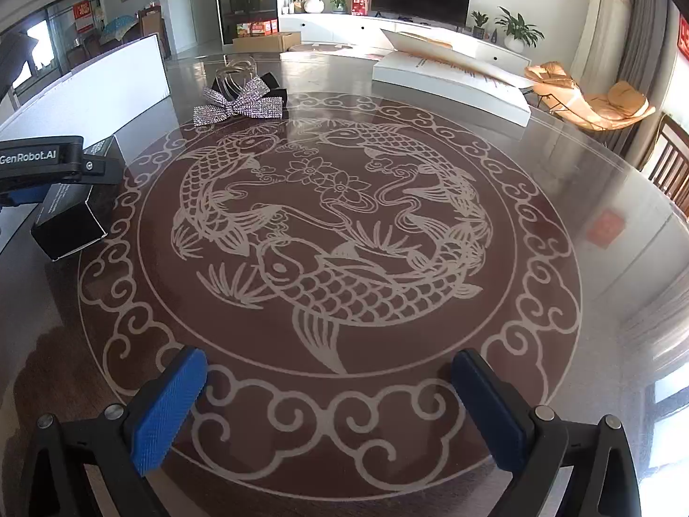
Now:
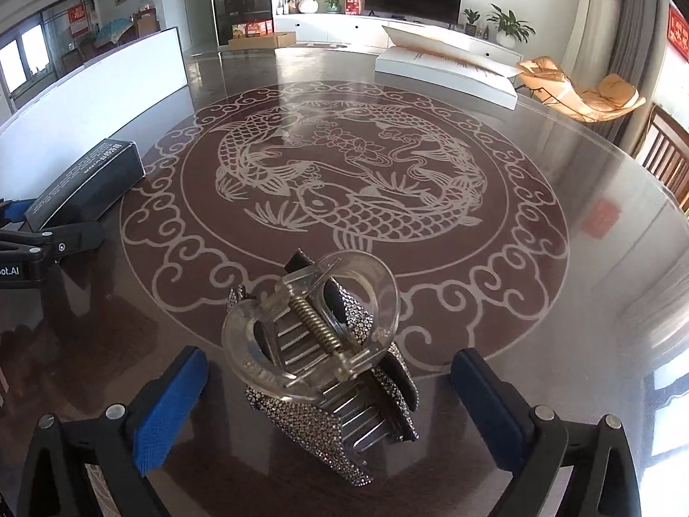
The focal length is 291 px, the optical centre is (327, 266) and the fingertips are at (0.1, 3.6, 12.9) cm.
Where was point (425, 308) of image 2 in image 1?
[393, 417]
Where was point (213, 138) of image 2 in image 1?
[178, 169]
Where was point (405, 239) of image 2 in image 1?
[381, 322]
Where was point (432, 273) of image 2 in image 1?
[409, 369]
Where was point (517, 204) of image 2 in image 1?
[527, 261]
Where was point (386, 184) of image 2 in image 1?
[367, 240]
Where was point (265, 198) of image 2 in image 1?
[220, 258]
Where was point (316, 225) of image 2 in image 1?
[274, 301]
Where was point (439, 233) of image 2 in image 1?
[425, 312]
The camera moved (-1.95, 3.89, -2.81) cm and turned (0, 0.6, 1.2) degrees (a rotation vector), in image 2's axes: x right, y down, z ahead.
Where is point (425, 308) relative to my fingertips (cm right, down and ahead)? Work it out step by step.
Same point in image 1: (393, 417)
Lens distortion: too large to triangulate
Depth ≈ 12.9 cm
Right of the camera ≈ 4.5 cm
Down from the camera ≈ 2.0 cm
From the fingertips = (right, down, depth) − fingertips = (4.5, 2.0, 12.9) − (0.1, 3.6, 12.9) = (4.4, -1.6, 0.0) cm
Between the fingers? maybe
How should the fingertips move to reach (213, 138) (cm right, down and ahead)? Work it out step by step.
Same point in image 1: (178, 169)
Lens distortion: too large to triangulate
Depth ≈ 22.3 cm
Right of the camera ≈ -10.1 cm
Down from the camera ≈ -11.2 cm
From the fingertips = (right, down, depth) − fingertips = (-10.1, -11.2, 22.3) − (0.1, 3.6, 12.9) = (-10.2, -14.8, 9.4) cm
Between the fingers? no
